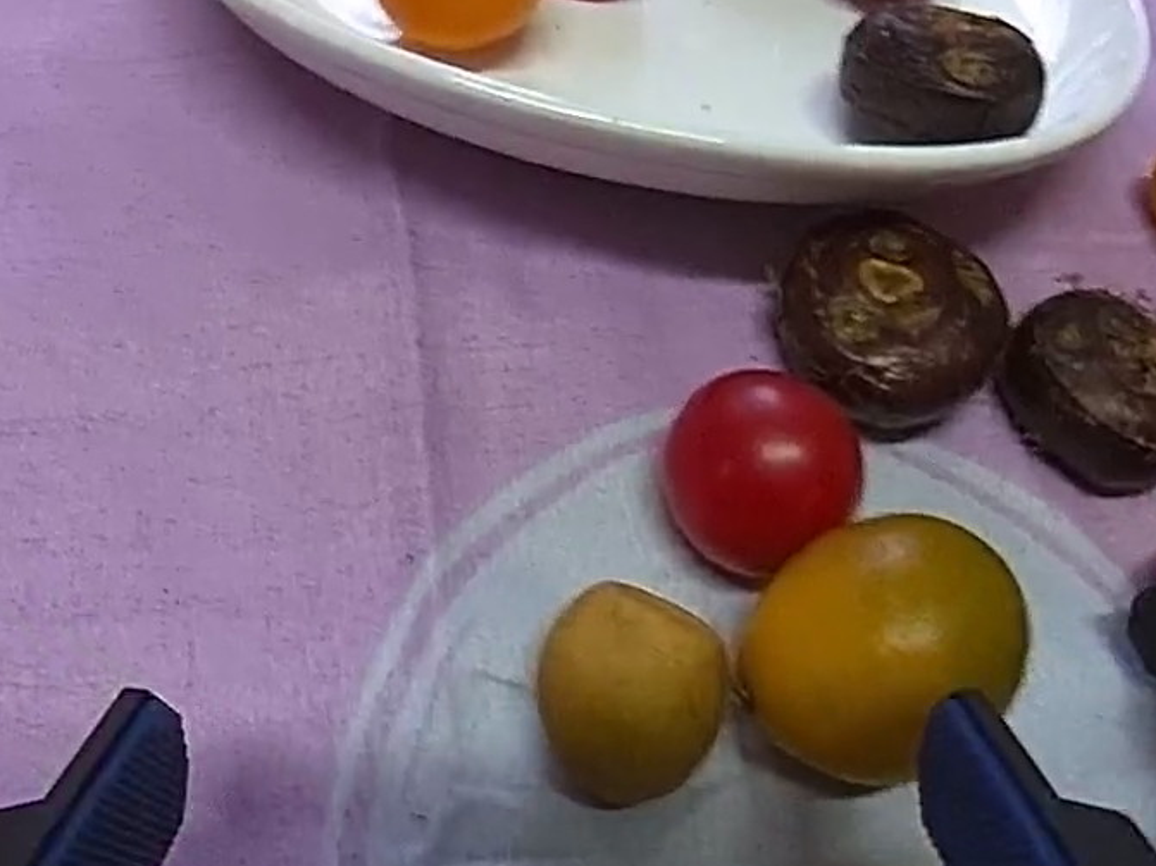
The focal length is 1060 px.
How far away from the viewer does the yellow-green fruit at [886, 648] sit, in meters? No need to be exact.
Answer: 0.13
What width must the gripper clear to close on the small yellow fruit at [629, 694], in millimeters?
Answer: 26
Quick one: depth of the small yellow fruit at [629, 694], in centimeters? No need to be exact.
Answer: 13
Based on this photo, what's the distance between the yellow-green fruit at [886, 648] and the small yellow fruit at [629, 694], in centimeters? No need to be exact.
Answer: 3
